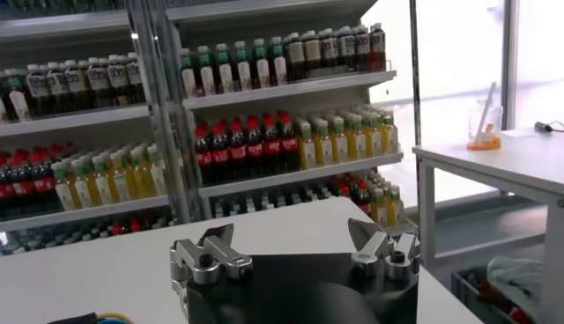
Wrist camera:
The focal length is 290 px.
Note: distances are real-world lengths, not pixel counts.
(1) How far is it from the spot at pixel (x=181, y=221) over to the spot at pixel (x=159, y=139)?
Solution: 31.9 cm
(2) Is the spot at pixel (x=181, y=221) further away from the camera than the spot at pixel (x=397, y=182)?
Solution: Nope
(3) Depth estimate for the spot at pixel (x=159, y=139), please.
Solution: 104.0 cm
(4) How far from the spot at pixel (x=341, y=206) is the spot at pixel (x=483, y=200)?
Solution: 193.8 cm
(5) From this vantage point, how far off is the spot at pixel (x=483, y=200)?
Solution: 207.7 cm
(6) What depth does the camera see the spot at pixel (x=484, y=305) at?
Solution: 113.4 cm
(7) Quick check: how far is the spot at pixel (x=448, y=36) from the spot at pixel (x=484, y=305)?
Solution: 147.5 cm
(8) What is the depth value of the spot at pixel (x=448, y=36)?
Solution: 174.5 cm
